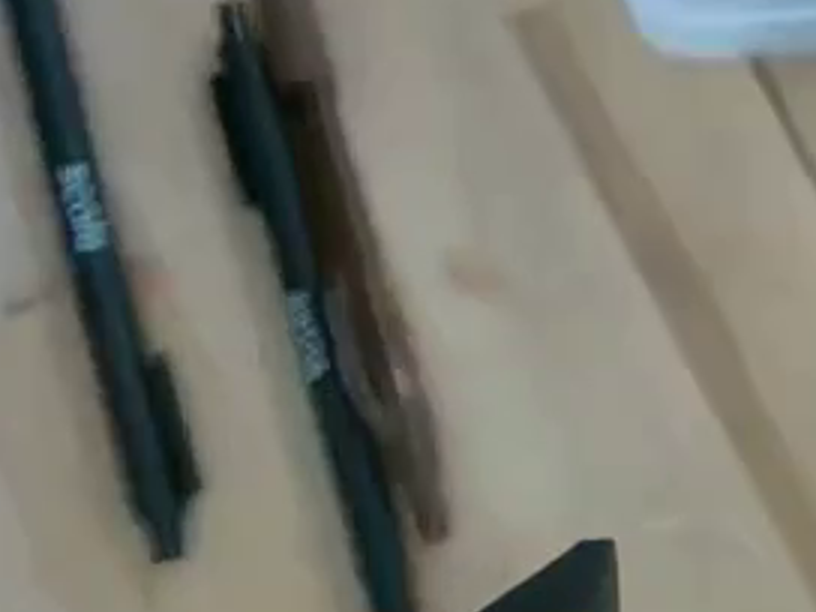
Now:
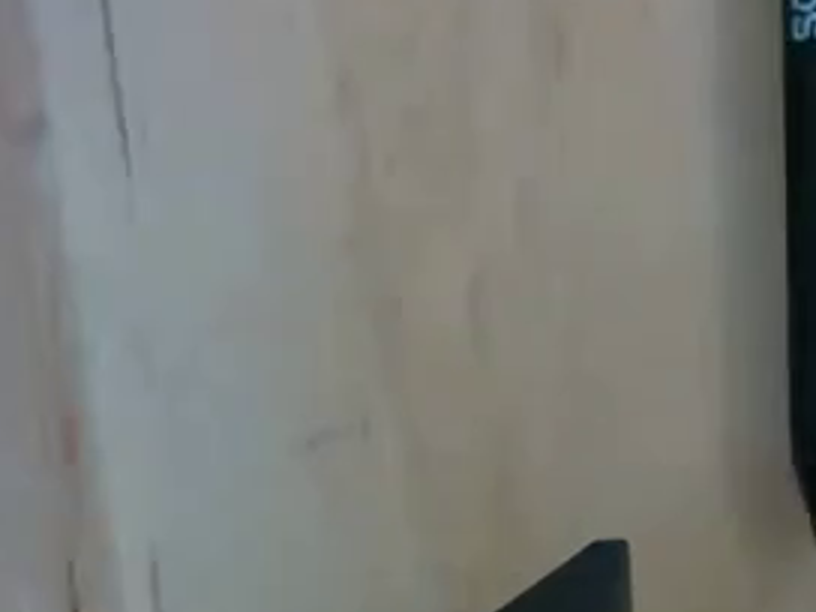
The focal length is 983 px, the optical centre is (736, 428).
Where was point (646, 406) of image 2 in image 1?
out of view
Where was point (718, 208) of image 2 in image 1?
[285, 491]
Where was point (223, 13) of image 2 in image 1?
out of view
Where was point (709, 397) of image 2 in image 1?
out of view
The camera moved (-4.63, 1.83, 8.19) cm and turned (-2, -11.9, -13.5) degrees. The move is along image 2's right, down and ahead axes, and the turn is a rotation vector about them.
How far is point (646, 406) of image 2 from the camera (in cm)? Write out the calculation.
In image 1: out of view, so can't triangulate
Depth ≈ 13.0 cm
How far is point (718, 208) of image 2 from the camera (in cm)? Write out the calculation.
In image 1: (285, 491)
Lens distortion: small
Corrected for the turn = (285, 491) rotated by (2, 11.9, 13.5) degrees = (514, 377)
Parallax in x = 514 - 718 = -204 px
Pixels from centre = 514 - 736 = -222 px
Depth = (focal length * move right - pixels from centre * move ahead) / parallax = (983 * (-4.63) - (-222) * 8.19) / (-204) = (-4551.29 - (-1818.18)) / (-204) = -2733.11 / (-204) = 13.4 cm
